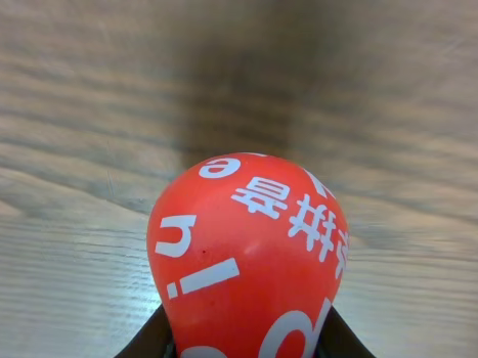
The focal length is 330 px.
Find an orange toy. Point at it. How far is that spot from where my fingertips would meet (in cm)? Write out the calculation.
Where the fingertips would meet: pixel (237, 302), depth: about 9.5 cm
Orange toy: pixel (248, 235), depth: about 6.5 cm
Ahead = object depth - fingertip depth = 6.5 - 9.5 = -3.0 cm
Right of the fingertips: about 0.2 cm
Down from the fingertips: about -2.4 cm
Total distance = sqrt(ahead^2 + right^2 + down^2) = sqrt((-3.0)^2 + 0.2^2 + (-2.4)^2) = 3.8 cm
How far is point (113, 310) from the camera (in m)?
0.161
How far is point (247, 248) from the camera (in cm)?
6.4
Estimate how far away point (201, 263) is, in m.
0.065
